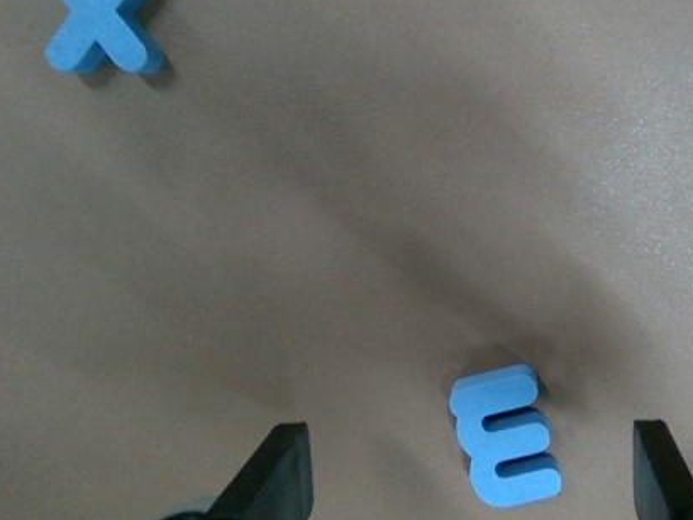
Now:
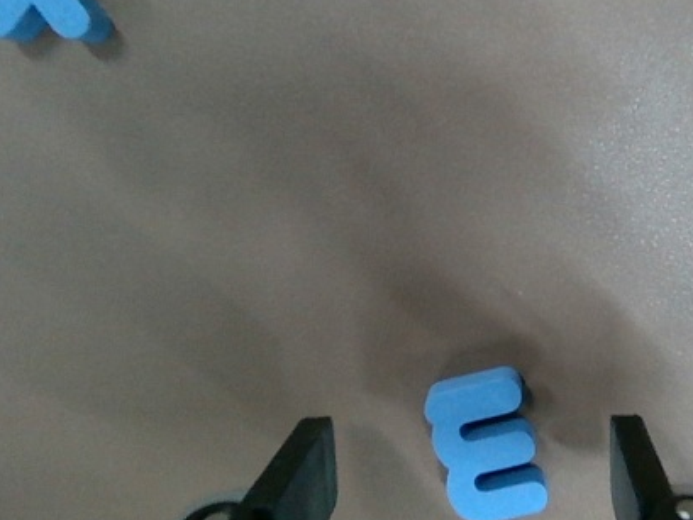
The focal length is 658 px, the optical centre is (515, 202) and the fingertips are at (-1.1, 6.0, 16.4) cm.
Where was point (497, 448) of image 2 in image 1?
[515, 438]
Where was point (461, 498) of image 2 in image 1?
[483, 484]
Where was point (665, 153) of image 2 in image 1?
[665, 169]
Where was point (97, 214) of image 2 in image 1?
[147, 226]
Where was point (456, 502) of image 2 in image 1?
[478, 487]
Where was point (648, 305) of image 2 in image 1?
[651, 307]
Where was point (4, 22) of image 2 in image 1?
[70, 57]
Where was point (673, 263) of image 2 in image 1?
[674, 269]
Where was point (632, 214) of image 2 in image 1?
[637, 225]
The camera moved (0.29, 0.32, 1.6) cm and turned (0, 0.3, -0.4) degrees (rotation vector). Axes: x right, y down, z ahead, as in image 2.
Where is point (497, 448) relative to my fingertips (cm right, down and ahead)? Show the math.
Match in image 1: (515, 438)
Lens distortion: small
Corrected for the turn = (515, 438) rotated by (0, -0.3, 0.4) degrees = (510, 438)
Disparity in x = 510 - 497 = 13 px
Pixels from centre = 510 - 515 = -5 px
Depth = (focal length × move right - pixels from centre × move ahead) / disparity = (658 × 0.29 - (-5) × 1.6) / 13 = (190.82 - (-8)) / 13 = 198.82 / 13 = 15.3 cm
Right of the camera = (x - centre x) × depth / focal length = (497 - 515) × 15.3 / 658 = -0.4 cm
Down from the camera = (y - centre y) × depth / focal length = (448 - 202) × 15.3 / 658 = 5.7 cm
From the fingertips = (right, down, depth) - fingertips = (-0.4, 5.7, 15.3) - (-1.1, 6.0, 16.4) = (0.7, -0.3, -1.1) cm
Between the fingers? yes
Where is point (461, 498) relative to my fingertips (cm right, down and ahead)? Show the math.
Match in image 1: (483, 484)
Lens distortion: small
Corrected for the turn = (483, 484) rotated by (0, -0.3, 0.4) degrees = (478, 484)
Disparity in x = 478 - 461 = 17 px
Pixels from centre = 478 - 515 = -37 px
Depth = (focal length × move right - pixels from centre × move ahead) / disparity = (658 × 0.29 - (-37) × 1.6) / 17 = (190.82 - (-59.2)) / 17 = 250.02 / 17 = 14.7 cm
Right of the camera = (x - centre x) × depth / focal length = (461 - 515) × 14.7 / 658 = -1.2 cm
Down from the camera = (y - centre y) × depth / focal length = (498 - 202) × 14.7 / 658 = 6.6 cm
From the fingertips = (right, down, depth) - fingertips = (-1.2, 6.6, 14.7) - (-1.1, 6.0, 16.4) = (-0.1, 0.6, -1.7) cm
Between the fingers? yes
